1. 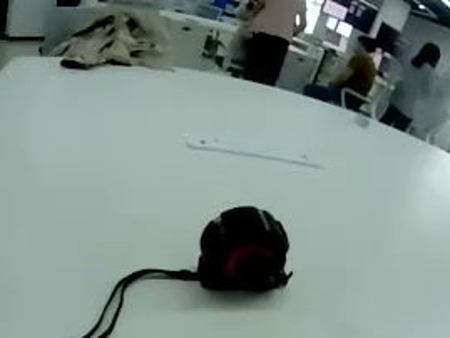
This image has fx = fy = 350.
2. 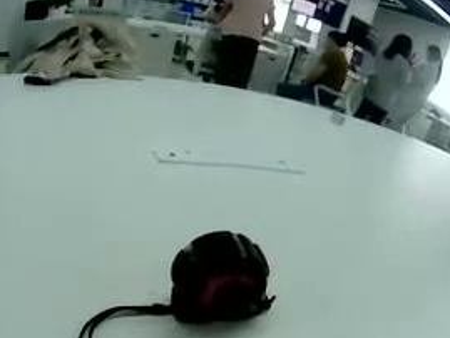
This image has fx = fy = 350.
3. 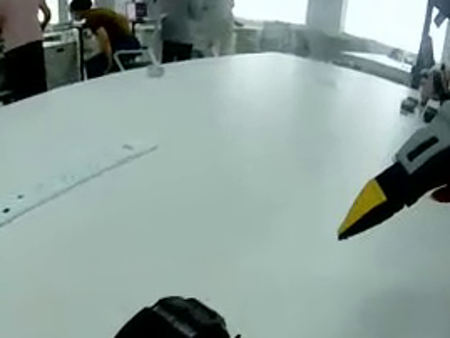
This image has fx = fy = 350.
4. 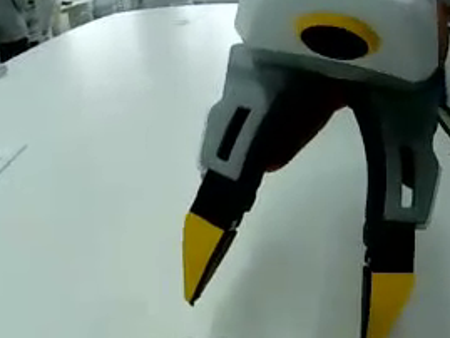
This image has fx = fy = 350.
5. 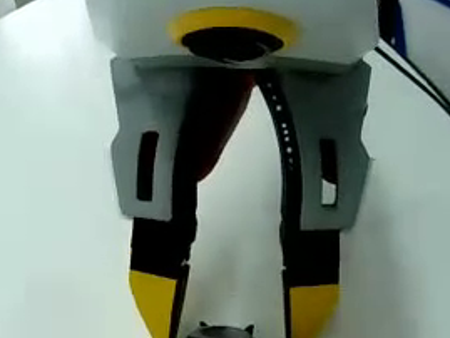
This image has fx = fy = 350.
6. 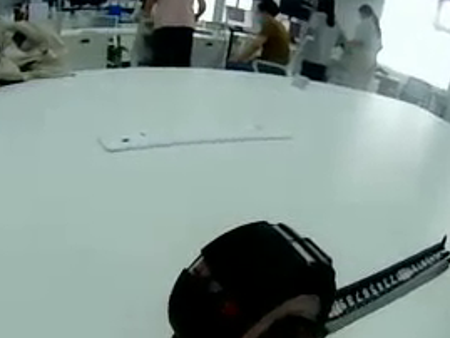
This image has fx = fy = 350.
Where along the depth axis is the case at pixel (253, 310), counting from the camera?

136 millimeters

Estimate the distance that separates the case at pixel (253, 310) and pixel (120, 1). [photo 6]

5966 millimeters

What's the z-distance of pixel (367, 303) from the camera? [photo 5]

174 millimeters

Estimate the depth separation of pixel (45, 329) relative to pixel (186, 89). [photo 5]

36 millimeters

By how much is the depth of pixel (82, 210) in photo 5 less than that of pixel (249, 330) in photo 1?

83 millimeters

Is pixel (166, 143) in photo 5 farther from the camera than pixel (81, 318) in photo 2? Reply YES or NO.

NO

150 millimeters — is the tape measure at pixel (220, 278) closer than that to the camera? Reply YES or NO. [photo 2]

NO

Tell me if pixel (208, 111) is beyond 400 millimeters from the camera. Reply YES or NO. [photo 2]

YES

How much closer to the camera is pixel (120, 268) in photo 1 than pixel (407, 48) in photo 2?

2846 millimeters

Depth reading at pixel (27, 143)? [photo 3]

610 millimeters

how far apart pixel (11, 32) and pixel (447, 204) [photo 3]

2966 millimeters

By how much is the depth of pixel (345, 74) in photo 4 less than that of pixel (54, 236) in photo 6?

115 millimeters

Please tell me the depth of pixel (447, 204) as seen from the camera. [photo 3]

515 millimeters

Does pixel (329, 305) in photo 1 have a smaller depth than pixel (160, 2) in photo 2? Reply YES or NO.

YES

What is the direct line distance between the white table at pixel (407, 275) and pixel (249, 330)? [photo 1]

314 millimeters

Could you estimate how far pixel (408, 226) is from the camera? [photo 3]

435 millimeters

